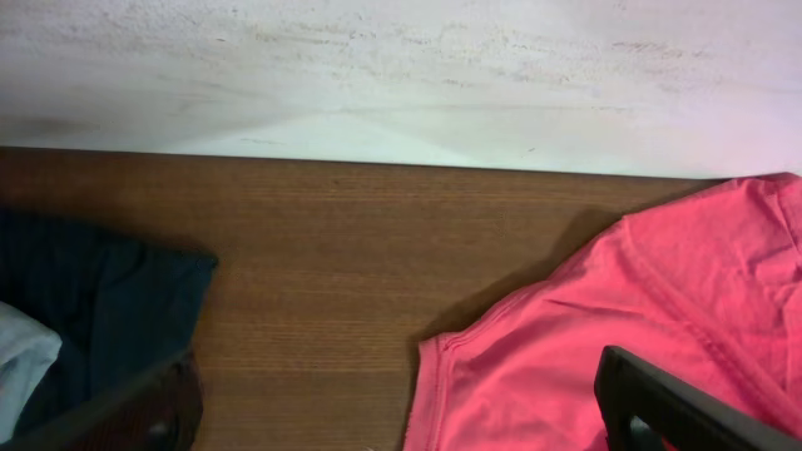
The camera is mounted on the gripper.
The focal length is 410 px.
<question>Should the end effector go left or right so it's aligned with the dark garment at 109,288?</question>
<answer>Left</answer>
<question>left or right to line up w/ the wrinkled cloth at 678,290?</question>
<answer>Right</answer>
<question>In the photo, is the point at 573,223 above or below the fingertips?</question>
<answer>Above</answer>
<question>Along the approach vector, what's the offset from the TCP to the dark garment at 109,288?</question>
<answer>Approx. 4.3 inches</answer>
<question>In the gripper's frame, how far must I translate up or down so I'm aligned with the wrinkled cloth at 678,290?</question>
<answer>Down by 4.4 inches</answer>
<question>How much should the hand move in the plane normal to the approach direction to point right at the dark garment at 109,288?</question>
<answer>Left by 6.2 inches and down by 2.1 inches</answer>
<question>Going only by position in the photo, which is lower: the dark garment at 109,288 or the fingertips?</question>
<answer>The fingertips</answer>
